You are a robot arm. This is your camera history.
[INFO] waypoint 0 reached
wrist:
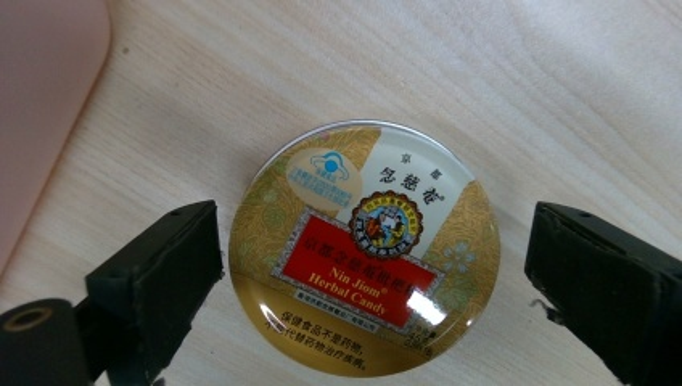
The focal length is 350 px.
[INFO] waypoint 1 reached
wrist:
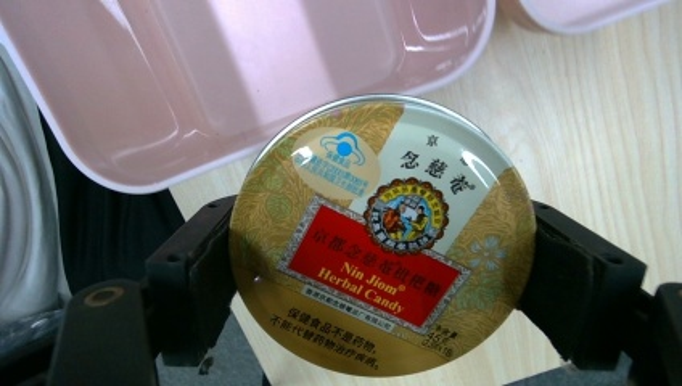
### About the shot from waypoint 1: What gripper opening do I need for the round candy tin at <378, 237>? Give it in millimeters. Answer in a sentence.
For the round candy tin at <378, 237>, the width is 61 millimetres.

